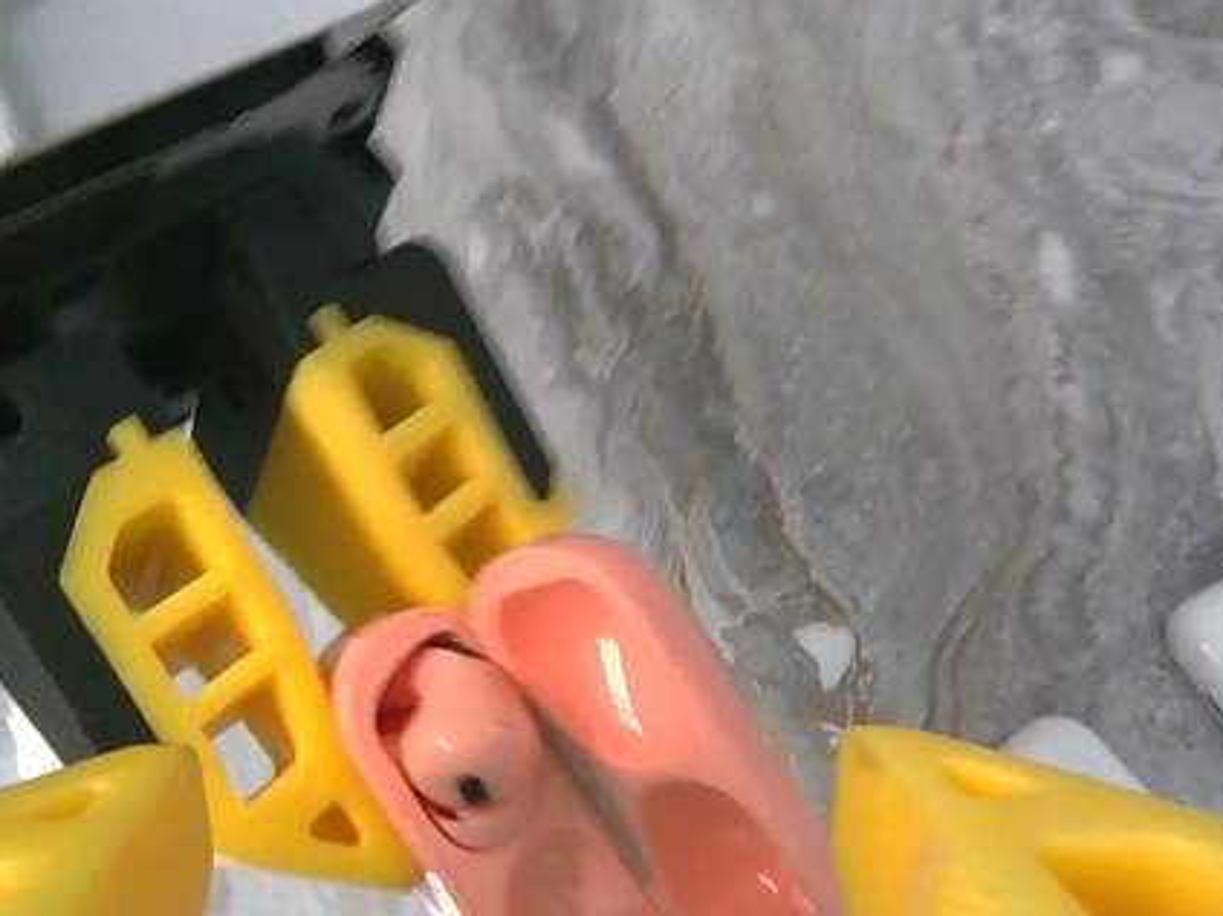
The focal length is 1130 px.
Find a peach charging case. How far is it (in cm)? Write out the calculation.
Pixel: (591, 908)
Edges: (447, 889), (744, 705)
Apparent size = √((744 − 447)² + (889 − 705)²) = 349 px
True size ≈ 3.9 cm
Depth = focal length × true size / apparent size = 1130 × 3.9 / 349 = 12.6 cm
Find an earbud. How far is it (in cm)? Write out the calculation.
Pixel: (466, 749)
Edges: (412, 660), (523, 826)
Apparent size = √((523 − 412)² + (826 − 660)²) = 200 px
True size ≈ 2.2 cm
Depth = focal length × true size / apparent size = 1130 × 2.2 / 200 = 12.4 cm
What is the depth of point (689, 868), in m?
0.13
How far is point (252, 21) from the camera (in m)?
0.08
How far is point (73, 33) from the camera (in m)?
0.07
